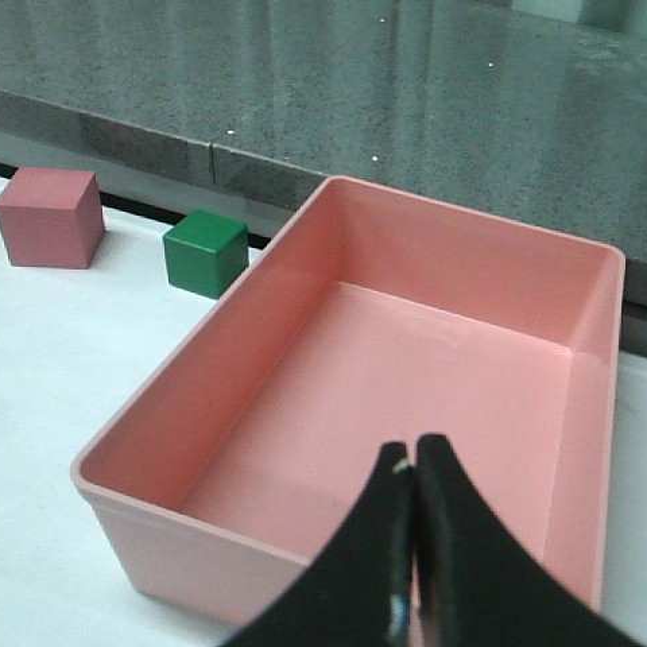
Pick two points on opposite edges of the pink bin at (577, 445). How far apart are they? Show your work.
True size ≈ 25.2 cm
Edges: (139, 392), (612, 424)
Apparent size = √((612 - 139)² + (424 - 392)²) = 474 px
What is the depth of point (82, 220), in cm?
54.4
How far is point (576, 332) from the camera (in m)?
0.54
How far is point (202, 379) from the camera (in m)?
0.39
